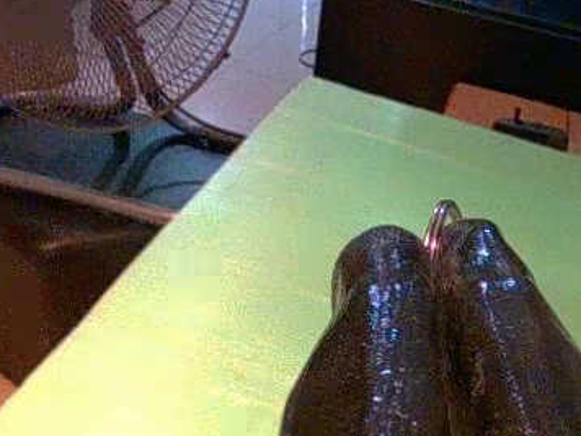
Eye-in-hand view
In three-dimensional space, how far apart are the surface at (384, 198) and the surface at (263, 384)? Report lengths in inches.
approx. 7 inches
Could you check if the surface at (369, 286) is closer to the camera than 1.6 inches?
no
Report the depth value at the surface at (572, 139). Report lengths in inches.
approx. 30 inches
What distance is the surface at (263, 384) from the camera at? Report lengths in inches.
approx. 12 inches
what is distance between the surface at (252, 350) and the surface at (490, 397)
Report lengths in inches.
approx. 11 inches
Depth check: is the surface at (384, 198) in front of the surface at (252, 350) from the camera's point of view?
no
Could you work out the distance between the surface at (572, 139) and the surface at (369, 286)? Report lengths in inches.
approx. 30 inches
